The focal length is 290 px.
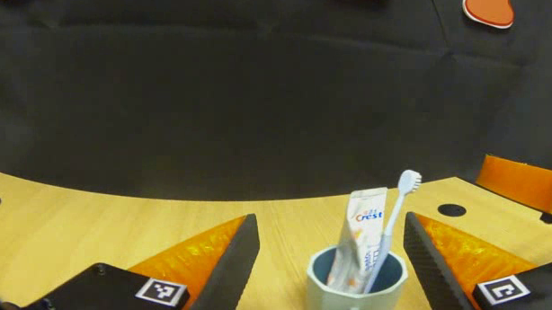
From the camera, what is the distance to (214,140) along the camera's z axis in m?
0.438

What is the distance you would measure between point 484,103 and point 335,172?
1.193 feet

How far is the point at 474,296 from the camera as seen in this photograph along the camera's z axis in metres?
0.066

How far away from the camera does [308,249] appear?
0.446m

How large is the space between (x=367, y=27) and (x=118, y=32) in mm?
370

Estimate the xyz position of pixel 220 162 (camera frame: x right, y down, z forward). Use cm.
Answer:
(-9.0, 1.5, 46.3)

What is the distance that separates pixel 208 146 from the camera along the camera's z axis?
0.444m

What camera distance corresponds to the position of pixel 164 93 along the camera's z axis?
0.384 m

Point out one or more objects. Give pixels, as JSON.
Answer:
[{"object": "desk", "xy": [50, 235]}, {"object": "cup", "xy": [353, 304]}]

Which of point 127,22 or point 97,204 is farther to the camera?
point 97,204

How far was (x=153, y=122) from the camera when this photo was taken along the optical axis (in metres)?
0.405

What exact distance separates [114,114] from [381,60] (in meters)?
0.429

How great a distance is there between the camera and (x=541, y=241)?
357 millimetres

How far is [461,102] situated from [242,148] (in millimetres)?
431

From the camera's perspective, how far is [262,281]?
376mm

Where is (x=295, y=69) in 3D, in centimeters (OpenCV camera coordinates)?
(2.6, -13.9, 39.6)

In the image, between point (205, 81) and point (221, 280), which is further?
point (205, 81)

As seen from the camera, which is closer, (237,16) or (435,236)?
(435,236)
